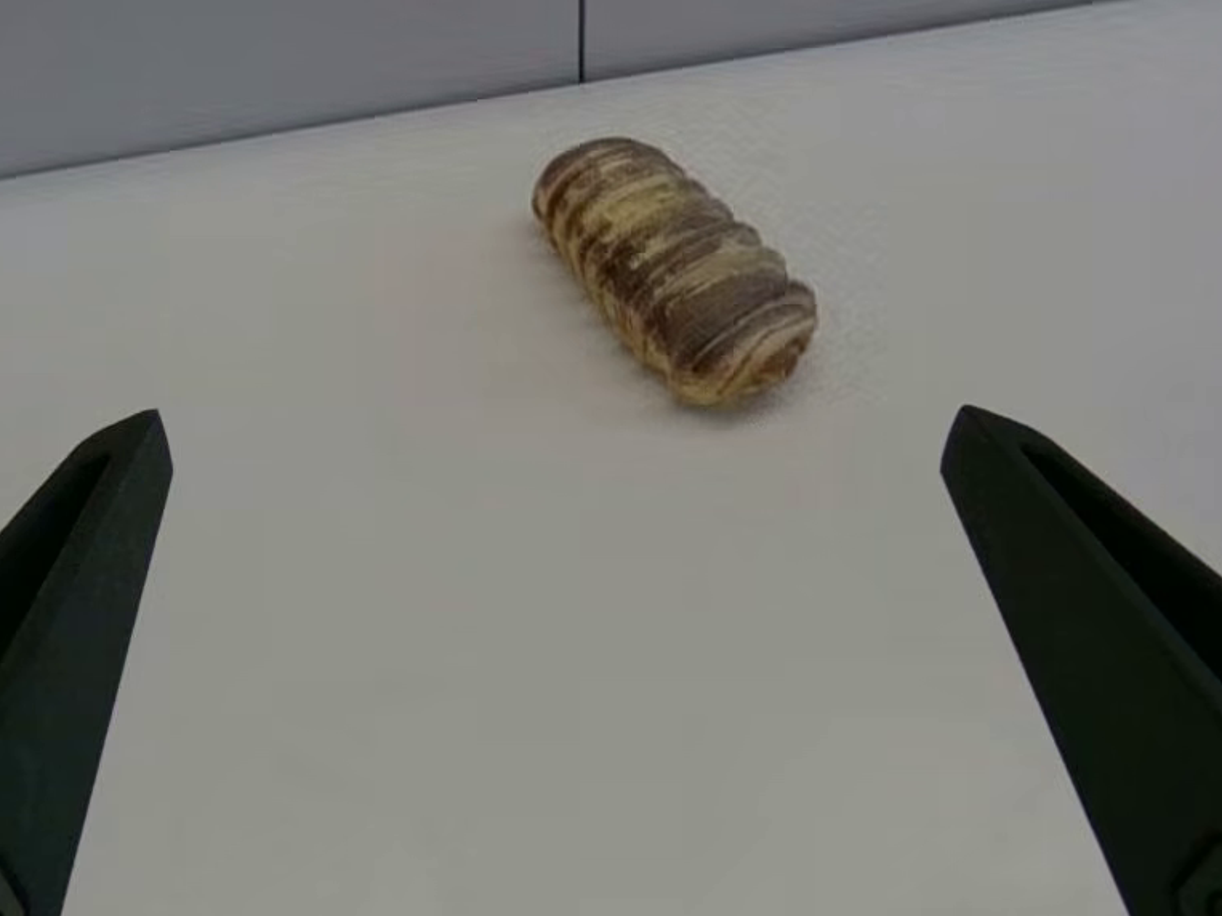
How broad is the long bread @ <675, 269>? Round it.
7 centimeters
